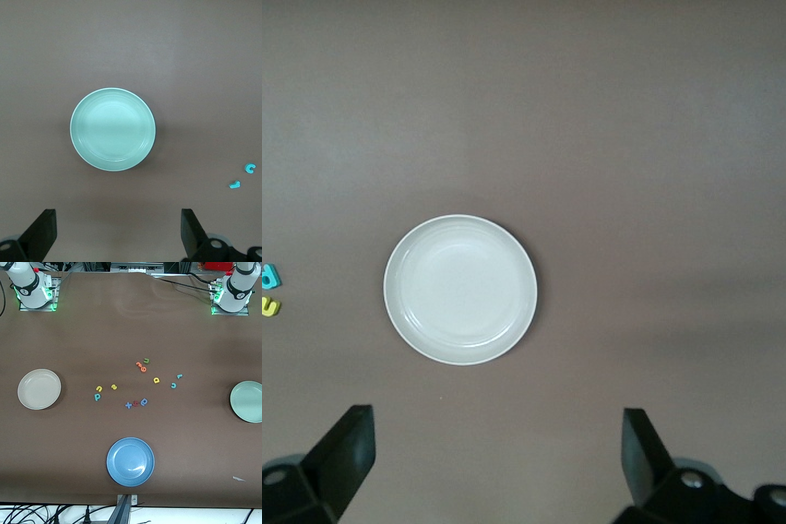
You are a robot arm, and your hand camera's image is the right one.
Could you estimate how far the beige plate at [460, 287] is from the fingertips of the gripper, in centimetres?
~40.7 cm.
